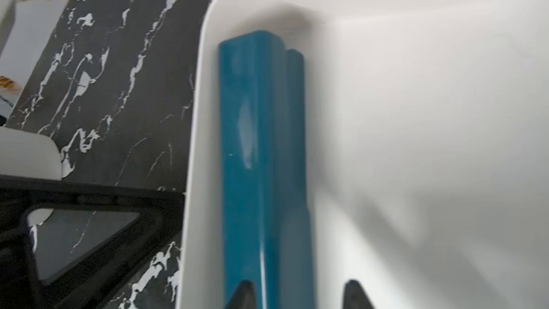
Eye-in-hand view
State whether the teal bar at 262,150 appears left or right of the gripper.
Confirmed: left.
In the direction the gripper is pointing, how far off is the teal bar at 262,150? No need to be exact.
Something like 0.04 metres.
